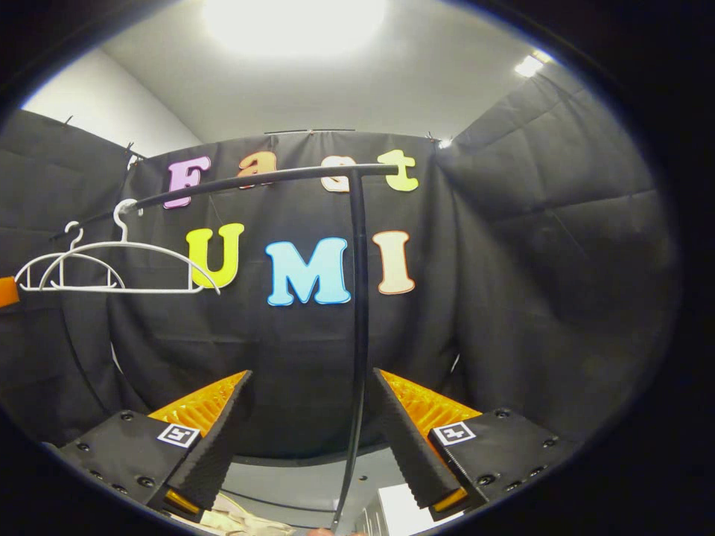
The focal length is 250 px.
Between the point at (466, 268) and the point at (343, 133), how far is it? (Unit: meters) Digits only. 0.972
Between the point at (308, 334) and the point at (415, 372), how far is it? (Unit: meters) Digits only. 0.535
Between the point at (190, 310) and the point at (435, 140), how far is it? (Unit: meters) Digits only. 1.588
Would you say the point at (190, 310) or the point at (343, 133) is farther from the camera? point at (343, 133)
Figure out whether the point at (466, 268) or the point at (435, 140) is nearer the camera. point at (466, 268)
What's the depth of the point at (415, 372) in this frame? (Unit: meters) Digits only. 0.976
